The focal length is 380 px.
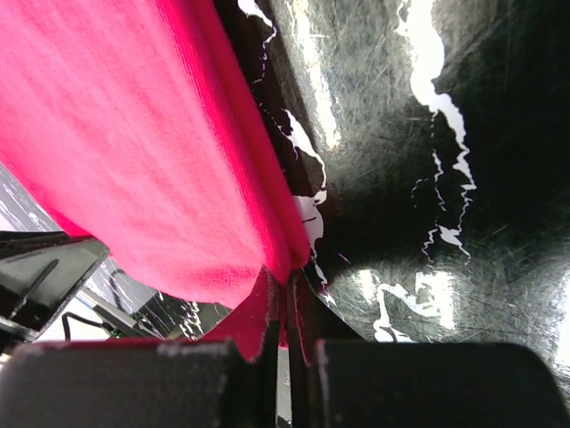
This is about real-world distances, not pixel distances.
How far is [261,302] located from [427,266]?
0.046 m

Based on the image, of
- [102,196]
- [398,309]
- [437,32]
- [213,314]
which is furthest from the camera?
[213,314]

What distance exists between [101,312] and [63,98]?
532mm

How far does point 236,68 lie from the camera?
0.095 metres

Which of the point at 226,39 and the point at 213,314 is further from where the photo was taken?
the point at 213,314

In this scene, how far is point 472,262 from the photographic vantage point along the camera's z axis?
0.305 ft

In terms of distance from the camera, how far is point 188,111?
108 mm

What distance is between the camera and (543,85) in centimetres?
6.1

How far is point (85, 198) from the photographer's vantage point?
20.7 centimetres

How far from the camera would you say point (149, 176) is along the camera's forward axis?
0.490 feet

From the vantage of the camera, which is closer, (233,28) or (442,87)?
(442,87)

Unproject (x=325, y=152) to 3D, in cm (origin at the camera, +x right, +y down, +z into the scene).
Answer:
(1.1, -1.6, 10.0)

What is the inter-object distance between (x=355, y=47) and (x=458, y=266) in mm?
59

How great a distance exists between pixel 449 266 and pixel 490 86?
0.160 ft

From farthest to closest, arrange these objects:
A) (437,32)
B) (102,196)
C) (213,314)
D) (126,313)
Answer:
(126,313), (213,314), (102,196), (437,32)

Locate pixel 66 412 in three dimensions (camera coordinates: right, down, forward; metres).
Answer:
(-0.017, 0.016, 0.030)

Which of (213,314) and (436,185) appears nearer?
(436,185)

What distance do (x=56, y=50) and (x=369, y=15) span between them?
0.113 metres

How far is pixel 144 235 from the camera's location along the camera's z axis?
0.637 feet

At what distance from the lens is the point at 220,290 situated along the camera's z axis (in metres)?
0.180

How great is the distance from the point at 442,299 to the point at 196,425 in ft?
0.309

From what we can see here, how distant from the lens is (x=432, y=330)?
120mm

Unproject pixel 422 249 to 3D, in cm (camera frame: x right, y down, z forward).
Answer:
(3.6, 0.9, 10.0)
